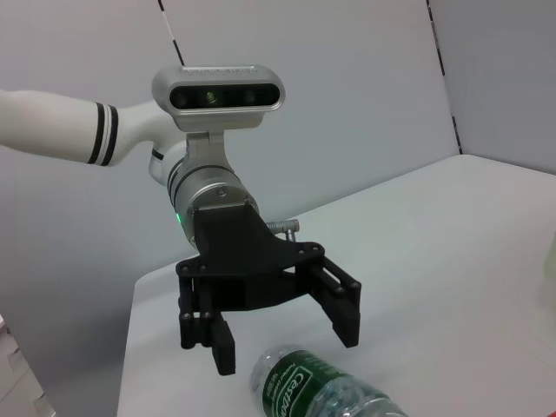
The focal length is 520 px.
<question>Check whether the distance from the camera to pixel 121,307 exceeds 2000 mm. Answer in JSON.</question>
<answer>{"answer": false}</answer>
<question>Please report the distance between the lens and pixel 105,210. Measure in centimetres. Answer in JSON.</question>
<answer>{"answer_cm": 85}</answer>
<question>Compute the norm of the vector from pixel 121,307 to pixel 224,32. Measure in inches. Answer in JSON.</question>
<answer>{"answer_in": 19}</answer>
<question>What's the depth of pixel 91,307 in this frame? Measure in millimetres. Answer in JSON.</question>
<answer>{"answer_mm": 882}</answer>
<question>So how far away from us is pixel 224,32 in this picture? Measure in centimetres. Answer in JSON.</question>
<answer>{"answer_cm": 82}</answer>
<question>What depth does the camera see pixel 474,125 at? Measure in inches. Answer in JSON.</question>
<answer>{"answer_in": 34}</answer>
